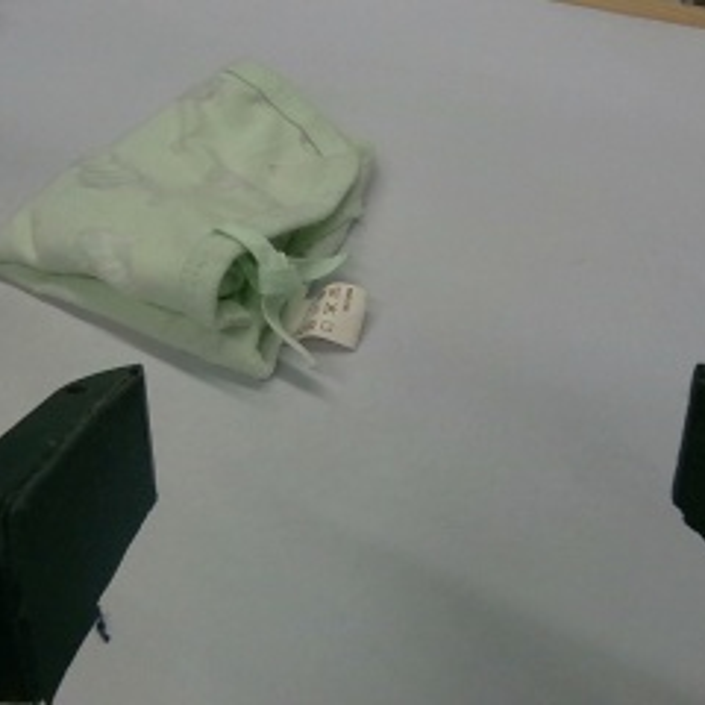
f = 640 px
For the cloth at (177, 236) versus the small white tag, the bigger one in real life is the cloth.
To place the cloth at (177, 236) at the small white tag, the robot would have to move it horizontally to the right in the image.
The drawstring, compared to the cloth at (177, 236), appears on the right side in the image.
